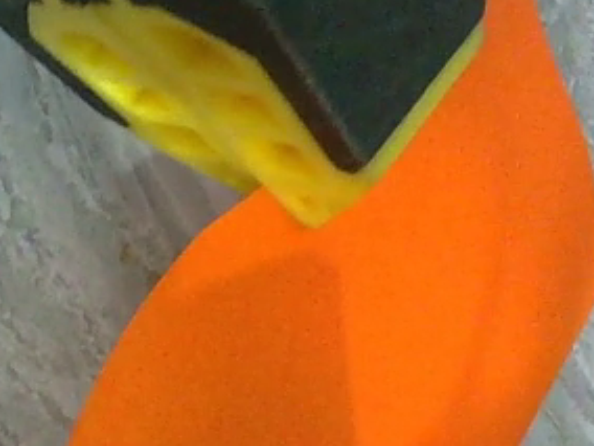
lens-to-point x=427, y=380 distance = 0.175 m.
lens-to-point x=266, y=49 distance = 0.085 m.
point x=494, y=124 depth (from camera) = 0.197 m.
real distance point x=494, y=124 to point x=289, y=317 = 0.078 m.
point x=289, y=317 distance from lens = 0.150 m.
